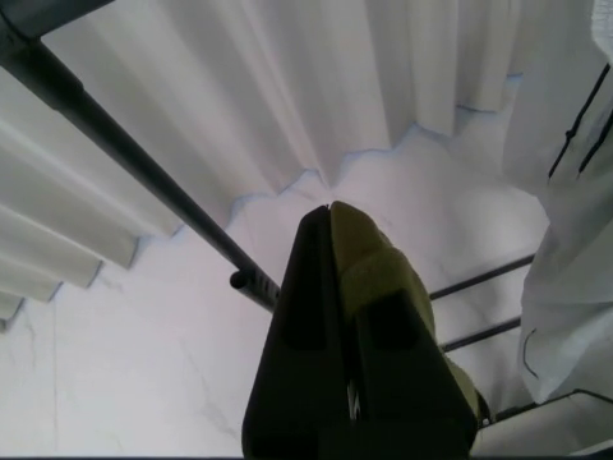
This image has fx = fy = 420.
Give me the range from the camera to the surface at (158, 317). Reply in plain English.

The z-distance from the camera to the surface at (158, 317) is 135.6 centimeters.

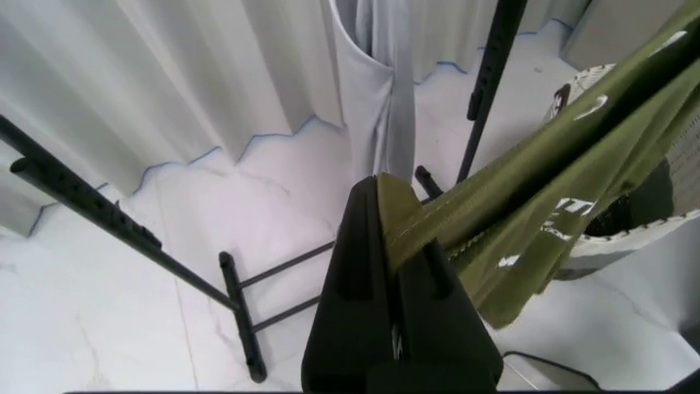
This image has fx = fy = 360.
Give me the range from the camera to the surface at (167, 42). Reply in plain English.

The z-distance from the camera to the surface at (167, 42) is 93.3 centimeters.

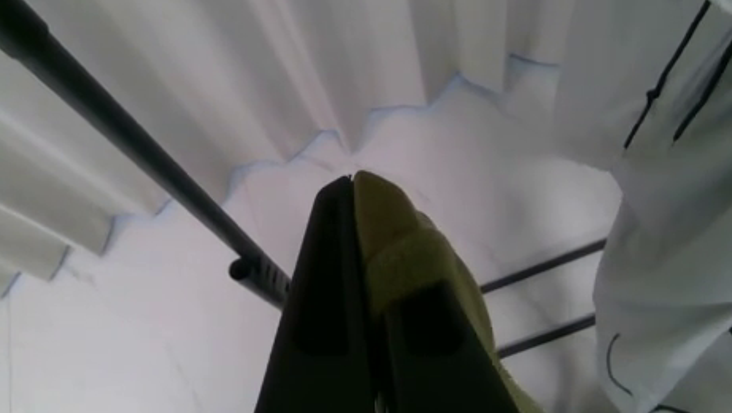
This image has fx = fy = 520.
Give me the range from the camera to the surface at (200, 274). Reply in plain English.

The z-distance from the camera to the surface at (200, 274) is 132.8 centimeters.

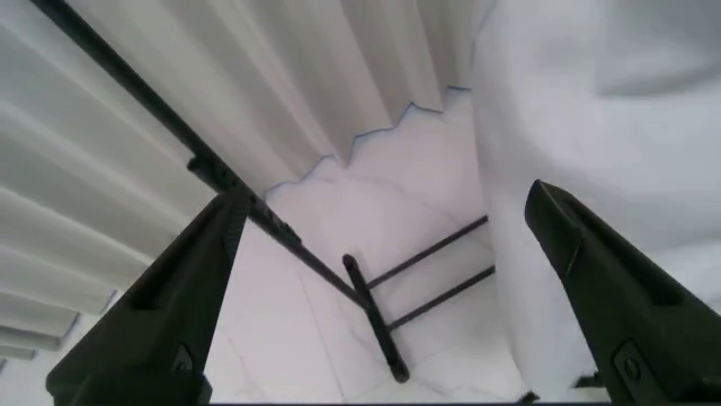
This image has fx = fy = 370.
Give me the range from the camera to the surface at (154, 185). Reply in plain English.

The z-distance from the camera to the surface at (154, 185) is 116.6 centimeters.

